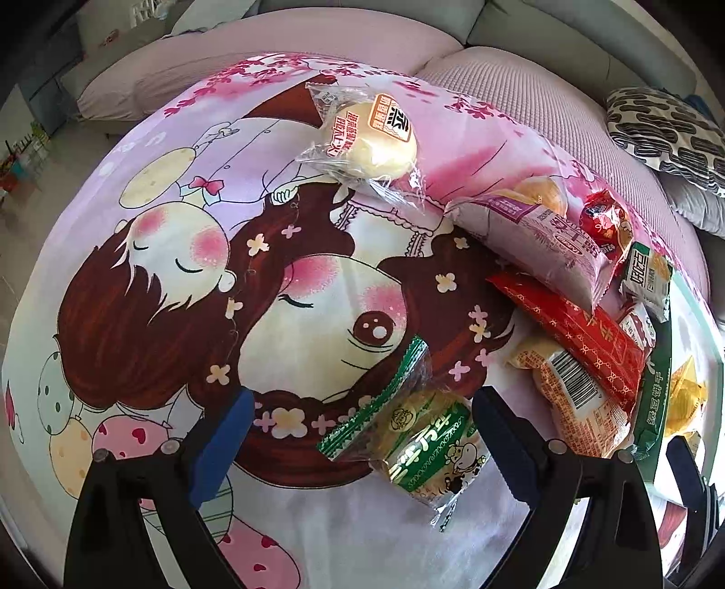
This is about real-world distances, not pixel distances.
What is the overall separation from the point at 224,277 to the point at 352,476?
0.124 m

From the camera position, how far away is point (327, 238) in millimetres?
154

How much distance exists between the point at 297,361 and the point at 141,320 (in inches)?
3.92

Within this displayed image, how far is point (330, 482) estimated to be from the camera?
112 millimetres

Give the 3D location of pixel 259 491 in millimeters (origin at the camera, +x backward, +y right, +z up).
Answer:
(-107, -49, -86)

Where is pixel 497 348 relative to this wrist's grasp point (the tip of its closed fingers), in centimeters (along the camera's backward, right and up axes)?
(-0.9, 7.5, 1.4)

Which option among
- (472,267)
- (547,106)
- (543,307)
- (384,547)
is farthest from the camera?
(547,106)

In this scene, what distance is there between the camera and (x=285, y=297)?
14.2 centimetres

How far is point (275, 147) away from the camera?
163 millimetres

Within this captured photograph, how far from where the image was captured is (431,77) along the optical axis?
296mm

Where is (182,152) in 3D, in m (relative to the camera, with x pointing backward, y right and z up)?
(-0.158, -0.140, 0.124)

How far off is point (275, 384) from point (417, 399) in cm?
6.7

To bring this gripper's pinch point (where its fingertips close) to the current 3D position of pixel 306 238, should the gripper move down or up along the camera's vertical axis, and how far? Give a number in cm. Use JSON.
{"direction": "up", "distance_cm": 7.7}

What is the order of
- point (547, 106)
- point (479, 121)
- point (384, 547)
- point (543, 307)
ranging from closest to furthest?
point (384, 547) → point (543, 307) → point (479, 121) → point (547, 106)

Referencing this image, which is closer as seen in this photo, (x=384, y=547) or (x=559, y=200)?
(x=384, y=547)

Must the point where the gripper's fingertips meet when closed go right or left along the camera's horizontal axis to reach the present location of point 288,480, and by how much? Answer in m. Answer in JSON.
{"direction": "left", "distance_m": 0.034}

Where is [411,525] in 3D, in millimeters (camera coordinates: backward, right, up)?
(-106, 25, -106)

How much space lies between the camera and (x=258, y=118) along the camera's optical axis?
174 millimetres

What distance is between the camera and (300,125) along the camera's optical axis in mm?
173

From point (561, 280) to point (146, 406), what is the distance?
0.738ft

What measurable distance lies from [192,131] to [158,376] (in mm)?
199

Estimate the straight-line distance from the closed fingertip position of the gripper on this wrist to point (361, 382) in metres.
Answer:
0.001

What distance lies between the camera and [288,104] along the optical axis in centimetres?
18.4

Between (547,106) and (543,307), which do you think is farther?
(547,106)

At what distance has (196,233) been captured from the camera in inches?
5.66

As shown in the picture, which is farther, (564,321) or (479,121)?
(479,121)

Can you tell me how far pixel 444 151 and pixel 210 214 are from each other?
0.177 m
